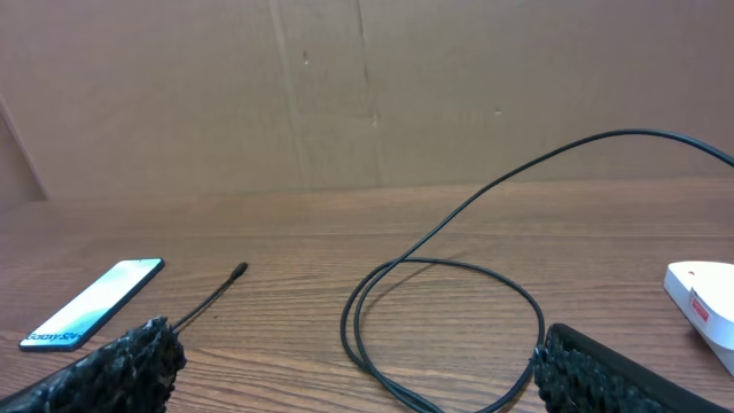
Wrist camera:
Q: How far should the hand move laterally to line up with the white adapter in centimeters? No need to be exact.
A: Right: 25 centimeters
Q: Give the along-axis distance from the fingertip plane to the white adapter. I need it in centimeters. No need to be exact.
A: 15 centimeters
